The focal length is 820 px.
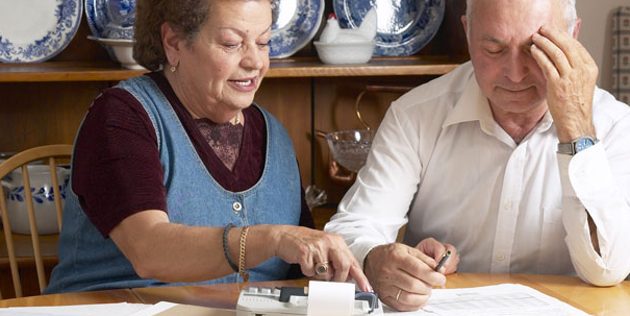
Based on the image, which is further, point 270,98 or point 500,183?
point 270,98

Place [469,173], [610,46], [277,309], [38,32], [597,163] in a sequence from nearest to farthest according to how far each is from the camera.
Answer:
[277,309] → [597,163] → [469,173] → [38,32] → [610,46]

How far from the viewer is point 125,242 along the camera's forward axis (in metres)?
1.61

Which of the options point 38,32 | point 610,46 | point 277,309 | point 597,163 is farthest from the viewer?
point 610,46

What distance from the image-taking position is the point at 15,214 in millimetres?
2629

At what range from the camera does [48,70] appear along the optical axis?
2.46m

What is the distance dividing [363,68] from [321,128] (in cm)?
41

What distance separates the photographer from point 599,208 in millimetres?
1654

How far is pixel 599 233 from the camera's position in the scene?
5.45 feet

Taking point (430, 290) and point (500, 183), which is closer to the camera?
point (430, 290)

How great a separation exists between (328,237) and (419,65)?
1306mm

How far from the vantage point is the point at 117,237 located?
64.2 inches

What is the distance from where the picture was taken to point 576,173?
5.40ft

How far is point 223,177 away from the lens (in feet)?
6.22

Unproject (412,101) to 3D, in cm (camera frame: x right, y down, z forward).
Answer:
(24, -14, 202)

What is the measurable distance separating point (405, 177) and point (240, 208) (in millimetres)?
398

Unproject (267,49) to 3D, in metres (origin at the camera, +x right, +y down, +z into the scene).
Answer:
(-0.11, -0.26, 1.95)

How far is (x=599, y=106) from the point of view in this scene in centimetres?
187

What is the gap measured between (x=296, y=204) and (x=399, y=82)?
100 centimetres

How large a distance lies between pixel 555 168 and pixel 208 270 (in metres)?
0.84

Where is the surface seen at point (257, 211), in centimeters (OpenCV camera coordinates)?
(-13, 12, 192)

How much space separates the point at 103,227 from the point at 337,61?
1.18 meters
